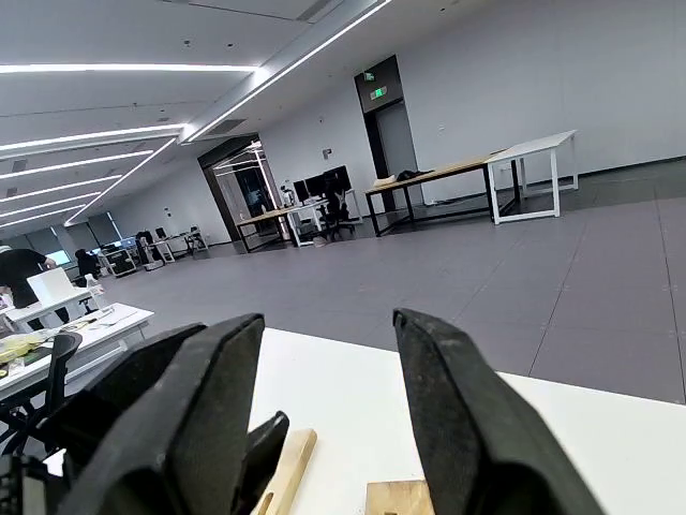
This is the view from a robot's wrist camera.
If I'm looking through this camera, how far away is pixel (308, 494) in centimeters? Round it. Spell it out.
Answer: thirty-seven centimetres
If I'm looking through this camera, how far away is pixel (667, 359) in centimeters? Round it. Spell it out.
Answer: one hundred eighteen centimetres
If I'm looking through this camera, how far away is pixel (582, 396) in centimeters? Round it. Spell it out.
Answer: thirty-seven centimetres
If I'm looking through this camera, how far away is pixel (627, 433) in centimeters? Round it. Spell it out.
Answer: thirty-two centimetres
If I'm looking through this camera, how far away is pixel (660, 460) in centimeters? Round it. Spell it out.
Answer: twenty-nine centimetres
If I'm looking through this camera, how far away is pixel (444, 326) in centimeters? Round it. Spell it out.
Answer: eight centimetres
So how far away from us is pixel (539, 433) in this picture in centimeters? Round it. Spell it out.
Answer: five centimetres
